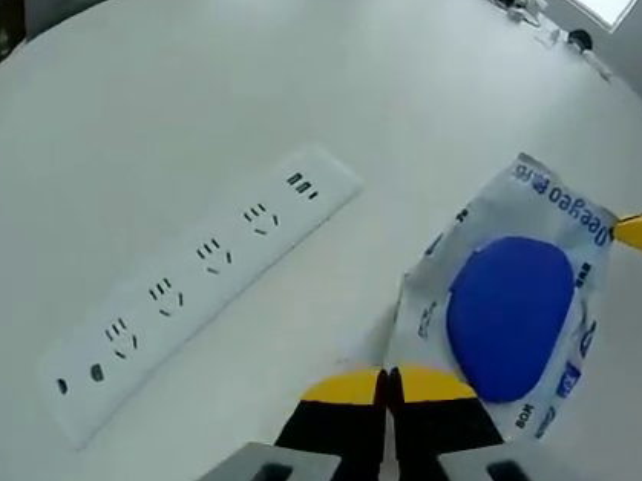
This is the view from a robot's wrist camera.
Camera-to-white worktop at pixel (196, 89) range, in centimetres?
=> 27.9
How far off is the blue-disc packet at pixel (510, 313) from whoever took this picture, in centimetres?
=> 14.9
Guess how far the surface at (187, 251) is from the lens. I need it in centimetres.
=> 20.3
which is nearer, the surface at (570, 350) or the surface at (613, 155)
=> surface at (570, 350)
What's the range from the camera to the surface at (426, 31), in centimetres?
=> 44.6
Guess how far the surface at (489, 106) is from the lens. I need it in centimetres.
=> 35.6
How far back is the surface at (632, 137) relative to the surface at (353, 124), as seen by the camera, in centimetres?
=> 21.0
